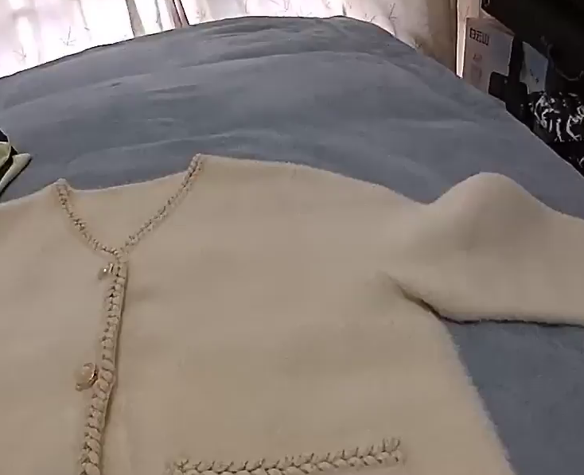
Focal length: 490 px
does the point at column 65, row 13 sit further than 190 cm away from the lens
Nope
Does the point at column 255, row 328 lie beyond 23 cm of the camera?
Yep
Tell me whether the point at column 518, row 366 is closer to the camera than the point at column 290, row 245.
Yep
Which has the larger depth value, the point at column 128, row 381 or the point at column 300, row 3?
That would be the point at column 300, row 3.
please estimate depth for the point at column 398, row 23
Roughly 128.6 cm.
